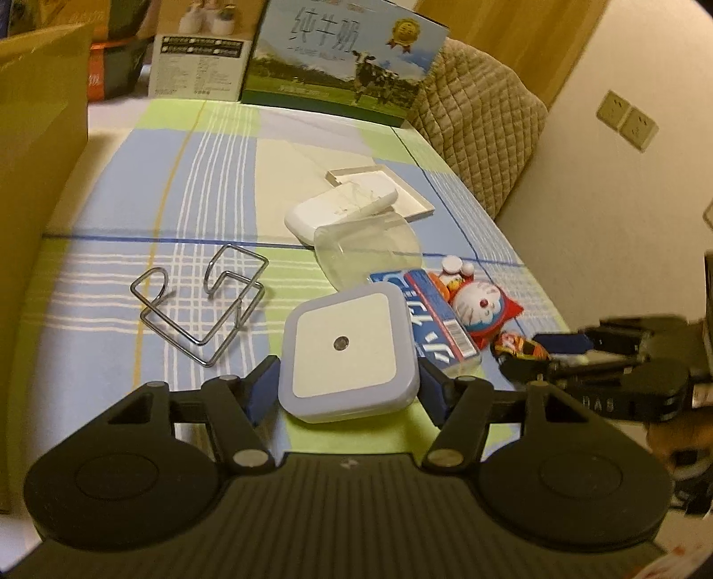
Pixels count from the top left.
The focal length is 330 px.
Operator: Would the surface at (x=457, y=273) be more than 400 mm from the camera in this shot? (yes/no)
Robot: No
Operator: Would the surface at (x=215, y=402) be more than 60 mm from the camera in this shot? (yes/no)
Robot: Yes
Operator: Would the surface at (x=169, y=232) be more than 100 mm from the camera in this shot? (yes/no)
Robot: Yes
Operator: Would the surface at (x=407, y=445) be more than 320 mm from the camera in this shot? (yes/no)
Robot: No
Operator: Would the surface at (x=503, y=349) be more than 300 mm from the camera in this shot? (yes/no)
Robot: No
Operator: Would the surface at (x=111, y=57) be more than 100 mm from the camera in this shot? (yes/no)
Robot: Yes
